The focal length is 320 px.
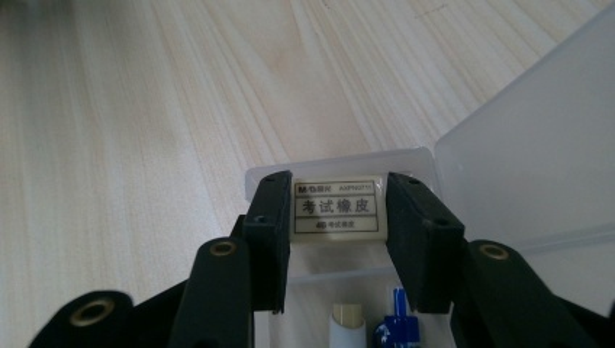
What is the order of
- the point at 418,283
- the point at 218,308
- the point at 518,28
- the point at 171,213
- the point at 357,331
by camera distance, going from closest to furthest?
1. the point at 218,308
2. the point at 418,283
3. the point at 357,331
4. the point at 171,213
5. the point at 518,28

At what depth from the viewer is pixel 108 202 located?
5.67 inches

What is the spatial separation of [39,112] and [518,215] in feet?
0.771

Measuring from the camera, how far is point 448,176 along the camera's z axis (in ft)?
0.444

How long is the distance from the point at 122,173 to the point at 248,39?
94 mm

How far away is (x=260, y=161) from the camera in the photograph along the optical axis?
145 millimetres

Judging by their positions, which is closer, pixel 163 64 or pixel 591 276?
pixel 591 276

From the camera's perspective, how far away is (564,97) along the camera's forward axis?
0.134 m

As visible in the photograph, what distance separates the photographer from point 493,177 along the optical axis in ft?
0.438

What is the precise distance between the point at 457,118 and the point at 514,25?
0.064m

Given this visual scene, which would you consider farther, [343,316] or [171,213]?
[171,213]

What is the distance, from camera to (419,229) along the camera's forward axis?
2.79 inches

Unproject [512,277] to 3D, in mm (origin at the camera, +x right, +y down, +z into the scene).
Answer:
(38, 19, 58)

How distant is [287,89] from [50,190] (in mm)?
124

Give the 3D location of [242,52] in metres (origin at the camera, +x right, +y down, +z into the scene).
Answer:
(-0.034, -0.065, 0.168)

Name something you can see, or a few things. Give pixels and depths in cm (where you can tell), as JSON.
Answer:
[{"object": "pen", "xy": [395, 329], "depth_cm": 10.6}, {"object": "eraser", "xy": [337, 208], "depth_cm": 9.4}, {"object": "clear box", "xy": [508, 180]}]

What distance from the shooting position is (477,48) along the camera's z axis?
157mm

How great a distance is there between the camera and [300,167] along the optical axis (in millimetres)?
142
